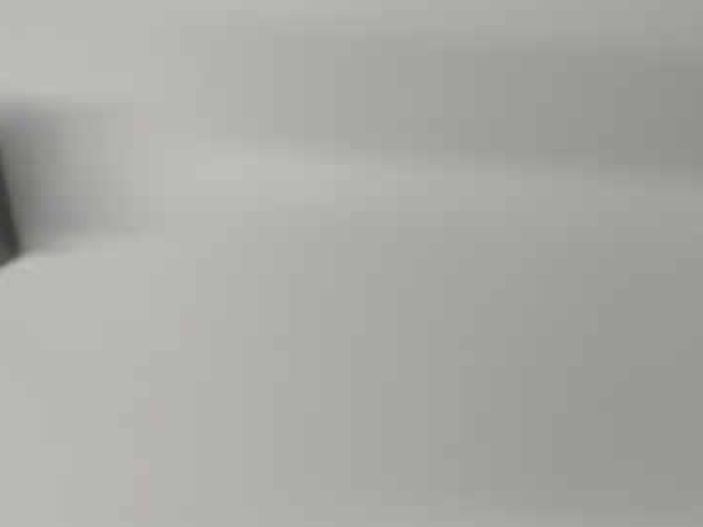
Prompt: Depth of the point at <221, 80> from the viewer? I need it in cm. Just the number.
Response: 40.6

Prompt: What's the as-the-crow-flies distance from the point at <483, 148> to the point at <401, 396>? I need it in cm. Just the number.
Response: 11.2

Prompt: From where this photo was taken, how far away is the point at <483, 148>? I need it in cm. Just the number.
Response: 41.2

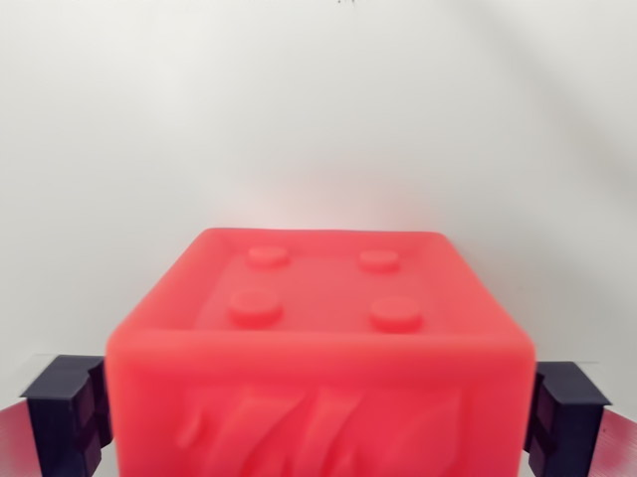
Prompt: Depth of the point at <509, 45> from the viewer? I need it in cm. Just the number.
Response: 9.8

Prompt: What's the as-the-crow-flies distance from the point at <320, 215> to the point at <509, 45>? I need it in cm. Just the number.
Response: 4.9

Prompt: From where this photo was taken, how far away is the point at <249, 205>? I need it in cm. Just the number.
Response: 10.6

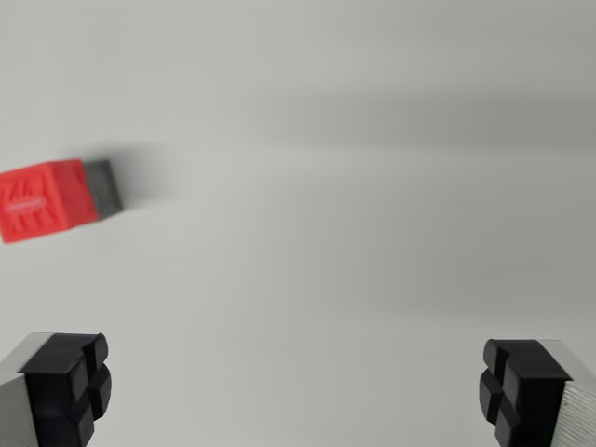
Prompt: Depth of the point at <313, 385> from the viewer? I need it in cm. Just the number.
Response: 49.7

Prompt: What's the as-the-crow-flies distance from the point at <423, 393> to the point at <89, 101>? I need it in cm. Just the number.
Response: 44.1

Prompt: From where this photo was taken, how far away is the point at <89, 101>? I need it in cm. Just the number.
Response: 45.0

